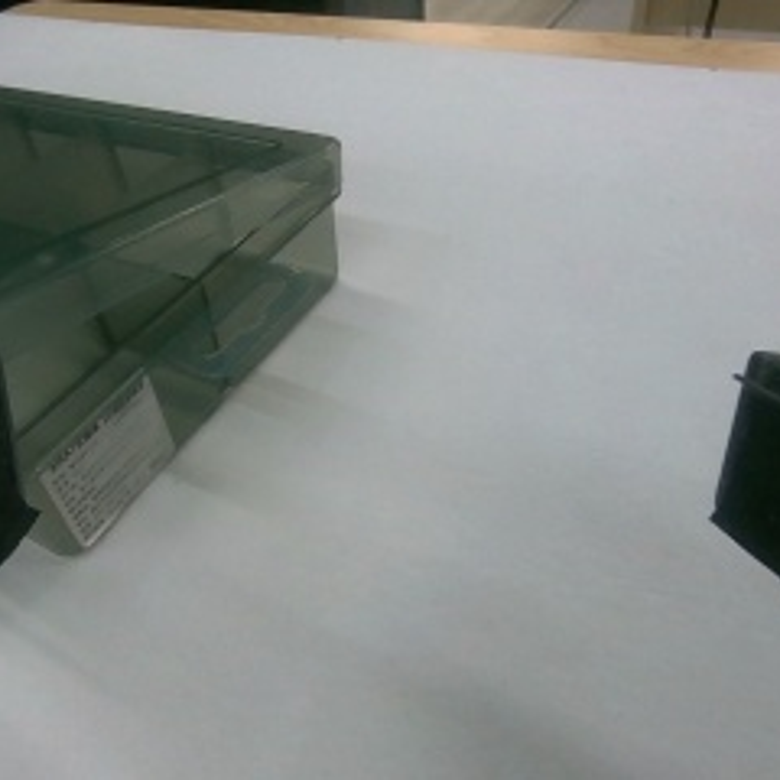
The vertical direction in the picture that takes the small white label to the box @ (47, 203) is up.
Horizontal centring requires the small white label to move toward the right.
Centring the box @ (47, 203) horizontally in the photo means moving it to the right.
